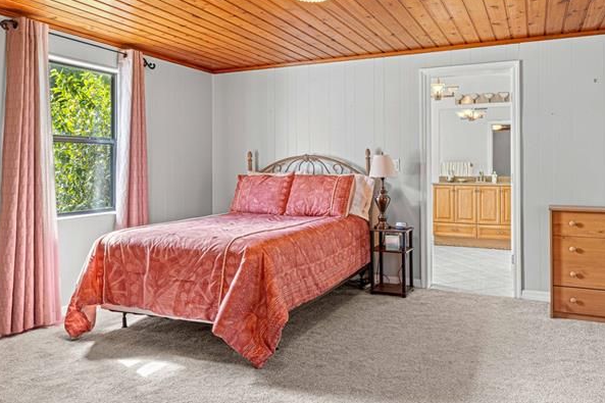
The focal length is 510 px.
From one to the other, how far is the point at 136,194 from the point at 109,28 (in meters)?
1.49

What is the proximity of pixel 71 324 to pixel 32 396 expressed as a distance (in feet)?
2.86

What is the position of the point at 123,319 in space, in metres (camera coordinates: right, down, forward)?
(-1.30, 0.86, 4.00)

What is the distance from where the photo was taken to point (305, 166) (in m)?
5.46

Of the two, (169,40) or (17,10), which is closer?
(17,10)

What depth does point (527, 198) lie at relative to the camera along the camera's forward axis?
441 cm

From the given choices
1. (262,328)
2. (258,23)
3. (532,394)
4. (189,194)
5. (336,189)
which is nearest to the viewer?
(532,394)

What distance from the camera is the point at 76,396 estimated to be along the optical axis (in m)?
2.86

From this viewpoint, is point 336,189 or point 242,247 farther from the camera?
point 336,189

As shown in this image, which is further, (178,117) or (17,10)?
(178,117)

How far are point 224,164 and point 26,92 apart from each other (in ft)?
8.08

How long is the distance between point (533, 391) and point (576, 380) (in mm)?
326

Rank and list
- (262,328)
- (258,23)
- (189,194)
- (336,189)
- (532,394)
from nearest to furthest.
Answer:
1. (532,394)
2. (262,328)
3. (258,23)
4. (336,189)
5. (189,194)

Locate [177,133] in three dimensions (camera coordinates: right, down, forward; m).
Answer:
(-1.31, -0.74, 5.51)

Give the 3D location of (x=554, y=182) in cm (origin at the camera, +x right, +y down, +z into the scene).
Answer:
(223, -17, 431)

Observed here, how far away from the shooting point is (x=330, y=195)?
473 centimetres

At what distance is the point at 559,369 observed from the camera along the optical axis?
2951 mm

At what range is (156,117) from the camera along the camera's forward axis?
206 inches

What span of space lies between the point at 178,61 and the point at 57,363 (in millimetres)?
3207

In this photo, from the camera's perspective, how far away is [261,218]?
15.1 ft

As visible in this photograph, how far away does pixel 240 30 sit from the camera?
4091 mm

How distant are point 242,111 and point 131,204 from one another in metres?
1.69

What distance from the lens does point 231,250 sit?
3.24 m
